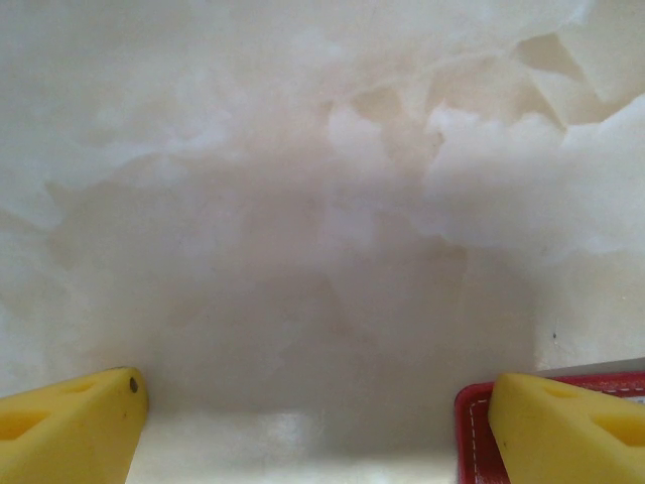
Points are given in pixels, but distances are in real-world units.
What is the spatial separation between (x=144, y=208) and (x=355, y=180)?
0.155 ft

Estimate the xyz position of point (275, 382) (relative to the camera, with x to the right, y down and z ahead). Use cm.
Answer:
(-1.0, 3.3, 9.5)

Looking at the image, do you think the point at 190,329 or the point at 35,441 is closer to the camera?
the point at 35,441

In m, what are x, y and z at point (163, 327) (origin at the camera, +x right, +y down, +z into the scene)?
(-0.036, 0.019, 0.093)

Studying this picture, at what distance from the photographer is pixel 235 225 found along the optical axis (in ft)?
0.29

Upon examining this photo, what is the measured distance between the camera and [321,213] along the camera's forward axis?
3.49 inches

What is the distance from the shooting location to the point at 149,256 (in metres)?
0.09

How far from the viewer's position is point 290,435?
0.10m

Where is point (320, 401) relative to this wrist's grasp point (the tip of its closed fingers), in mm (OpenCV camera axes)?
(0, 3, 2)

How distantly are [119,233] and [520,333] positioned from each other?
0.10 m

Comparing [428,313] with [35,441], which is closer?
[35,441]

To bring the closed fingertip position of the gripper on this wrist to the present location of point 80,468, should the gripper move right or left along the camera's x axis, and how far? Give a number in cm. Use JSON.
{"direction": "left", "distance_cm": 4.3}

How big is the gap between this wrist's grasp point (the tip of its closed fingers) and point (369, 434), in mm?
18

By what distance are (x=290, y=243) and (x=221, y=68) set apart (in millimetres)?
40

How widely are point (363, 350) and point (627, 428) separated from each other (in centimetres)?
5.1

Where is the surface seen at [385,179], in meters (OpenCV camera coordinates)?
(0.015, -0.014, 0.087)

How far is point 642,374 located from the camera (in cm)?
9.4

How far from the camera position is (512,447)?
0.09 metres

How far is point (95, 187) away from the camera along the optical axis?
87mm

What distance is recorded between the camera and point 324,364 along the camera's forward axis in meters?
0.09

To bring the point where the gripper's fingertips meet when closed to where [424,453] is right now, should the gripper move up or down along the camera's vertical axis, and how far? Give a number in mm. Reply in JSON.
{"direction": "down", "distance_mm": 17}

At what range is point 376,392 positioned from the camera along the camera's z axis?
9.5cm

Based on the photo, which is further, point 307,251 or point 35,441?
point 307,251

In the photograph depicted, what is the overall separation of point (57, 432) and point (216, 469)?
0.05 metres

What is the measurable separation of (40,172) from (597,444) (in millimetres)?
117
